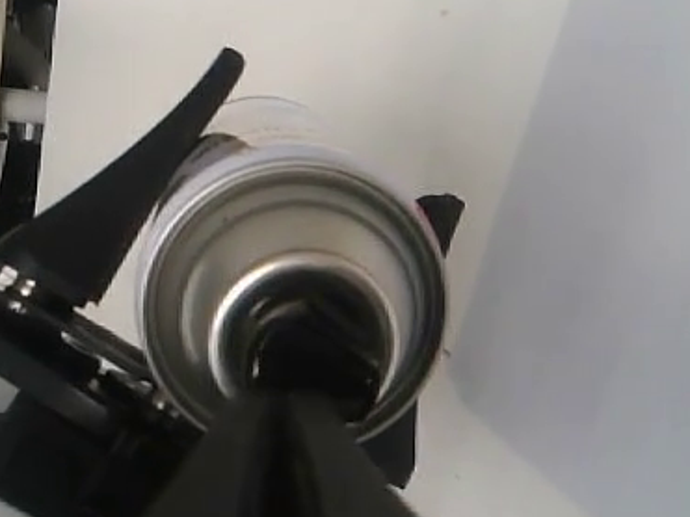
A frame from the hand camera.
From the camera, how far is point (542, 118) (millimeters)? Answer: Roughly 325 mm
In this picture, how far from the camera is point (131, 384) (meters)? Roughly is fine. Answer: Roughly 0.20 m
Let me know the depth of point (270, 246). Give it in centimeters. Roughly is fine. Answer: Roughly 16 cm
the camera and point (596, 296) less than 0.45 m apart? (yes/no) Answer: Yes
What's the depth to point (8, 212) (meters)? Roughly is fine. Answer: Roughly 1.50 m
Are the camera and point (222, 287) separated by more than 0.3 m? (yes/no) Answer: No
